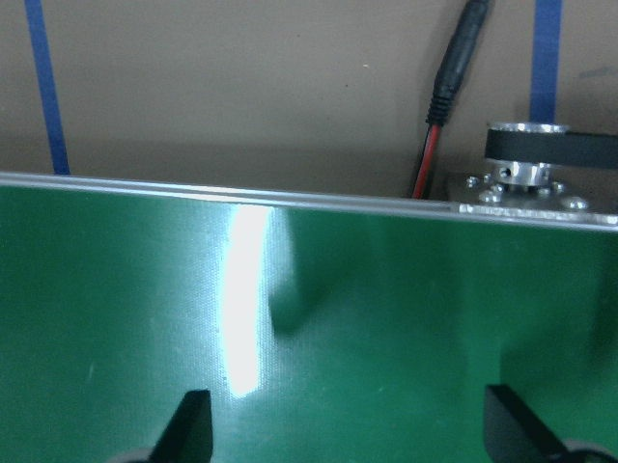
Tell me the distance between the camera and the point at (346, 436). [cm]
From where the picture was taken, the point at (346, 436) is about 17.5 cm away.
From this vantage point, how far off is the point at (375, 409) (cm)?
From the lens, the point at (375, 409) is about 16.9 cm away.
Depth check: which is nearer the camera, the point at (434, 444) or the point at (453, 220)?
Checking the point at (434, 444) against the point at (453, 220), the one with less depth is the point at (453, 220).
